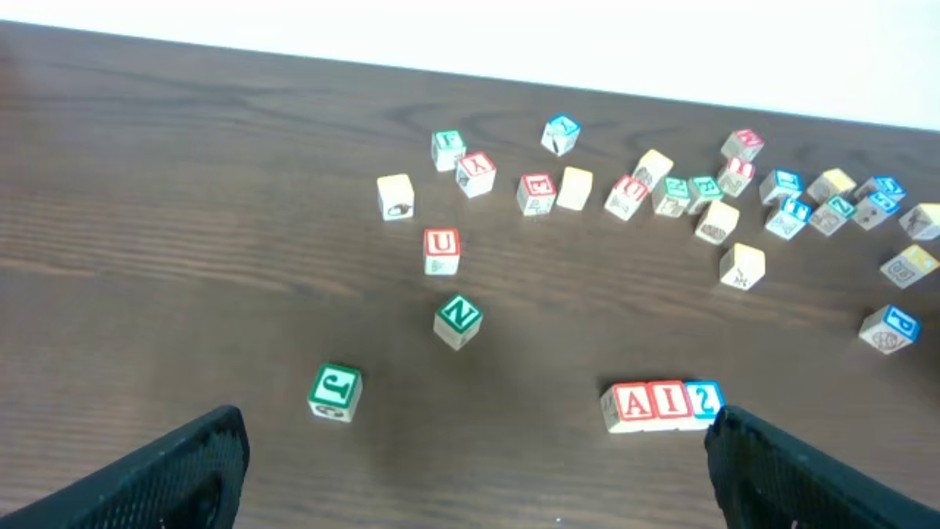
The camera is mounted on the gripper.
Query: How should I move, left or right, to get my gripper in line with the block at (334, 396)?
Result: Left
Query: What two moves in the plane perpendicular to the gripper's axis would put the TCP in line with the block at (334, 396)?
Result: 9.9 cm to the left and 16.1 cm down
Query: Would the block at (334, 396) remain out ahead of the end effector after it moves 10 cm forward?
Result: Yes
